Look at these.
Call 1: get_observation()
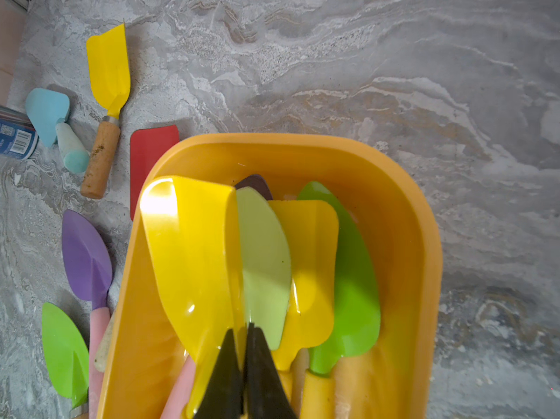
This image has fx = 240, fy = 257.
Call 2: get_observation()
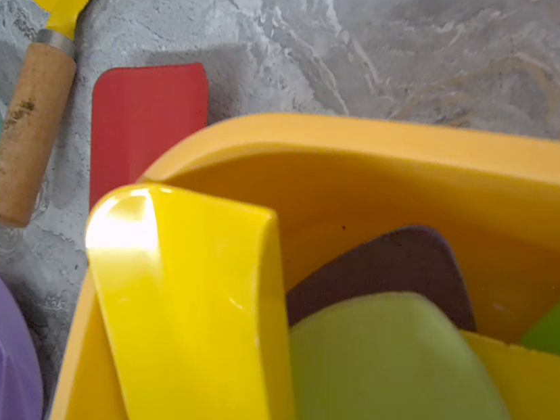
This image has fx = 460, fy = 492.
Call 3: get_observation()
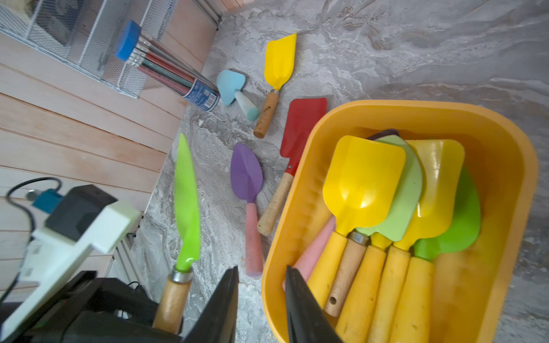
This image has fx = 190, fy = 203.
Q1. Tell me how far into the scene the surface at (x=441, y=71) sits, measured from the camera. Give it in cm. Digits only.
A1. 22.1

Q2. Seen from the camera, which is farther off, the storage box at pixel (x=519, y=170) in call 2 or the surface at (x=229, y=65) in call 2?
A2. surface at (x=229, y=65) in call 2

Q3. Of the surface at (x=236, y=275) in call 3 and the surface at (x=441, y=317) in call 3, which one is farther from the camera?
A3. surface at (x=441, y=317) in call 3

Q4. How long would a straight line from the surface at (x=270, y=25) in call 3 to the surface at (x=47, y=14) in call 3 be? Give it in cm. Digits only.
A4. 40.7

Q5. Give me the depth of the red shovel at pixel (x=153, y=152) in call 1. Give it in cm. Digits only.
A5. 21.2

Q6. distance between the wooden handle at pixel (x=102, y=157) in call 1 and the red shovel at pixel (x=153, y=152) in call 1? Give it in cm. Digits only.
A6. 6.9

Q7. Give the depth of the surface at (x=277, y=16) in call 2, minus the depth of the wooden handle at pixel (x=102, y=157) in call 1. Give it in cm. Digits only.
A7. -4.9

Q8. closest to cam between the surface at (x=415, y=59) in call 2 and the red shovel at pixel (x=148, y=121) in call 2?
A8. surface at (x=415, y=59) in call 2

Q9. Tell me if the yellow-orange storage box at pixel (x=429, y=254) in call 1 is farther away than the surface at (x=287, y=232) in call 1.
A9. no

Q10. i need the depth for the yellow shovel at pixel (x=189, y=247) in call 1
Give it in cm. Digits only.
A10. 8.7

